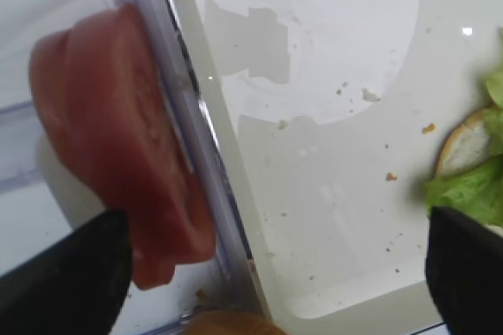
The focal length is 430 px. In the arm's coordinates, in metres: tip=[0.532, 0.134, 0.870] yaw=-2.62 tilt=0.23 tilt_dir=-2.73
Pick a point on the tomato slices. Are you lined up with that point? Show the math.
Tomato slices: pixel (117, 143)
Spot straight below the gripper: (234, 129)
Gap right in the image ~ -0.040 m
Gap up in the image ~ 0.029 m, ignoring height (the point only appears below the landing spot because of the viewpoint)
Image right, in the arm's axes = (cos(yaw), sin(yaw)) = (cos(-2.62), sin(-2.62)) = (-0.867, -0.498)
Image up, in the arm's axes = (-sin(yaw), cos(yaw)) = (0.498, -0.867)
Move = gap right * image right + gap up * image up = -0.040 * (-0.867, -0.498) + 0.029 * (0.498, -0.867) = (0.049, -0.005) m
New position = tip + move = (0.532, 0.134) + (0.049, -0.005) = (0.581, 0.129) m
Distance to move = sqrt(0.049**2 + (-0.005)**2) = 0.049 m
Lined up (within 0.02 m)? 0.049 >= 0.02, so no
